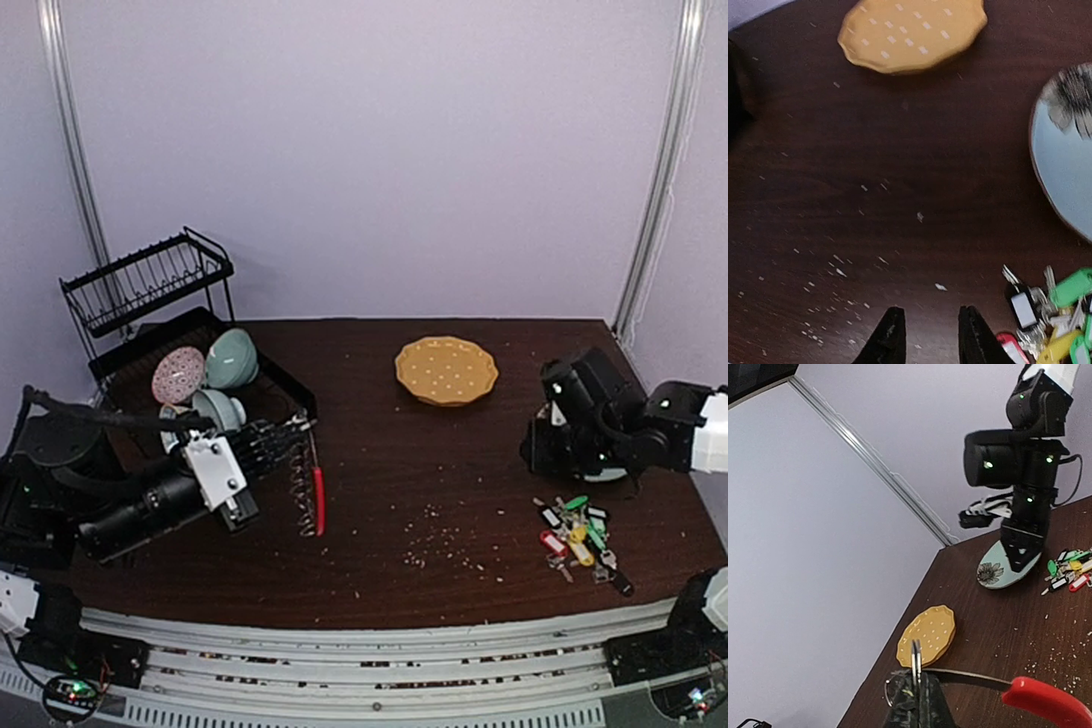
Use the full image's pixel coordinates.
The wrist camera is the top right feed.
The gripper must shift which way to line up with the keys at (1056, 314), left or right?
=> The keys at (1056, 314)? right.
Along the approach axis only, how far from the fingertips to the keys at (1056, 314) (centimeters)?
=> Around 6.2cm to go.
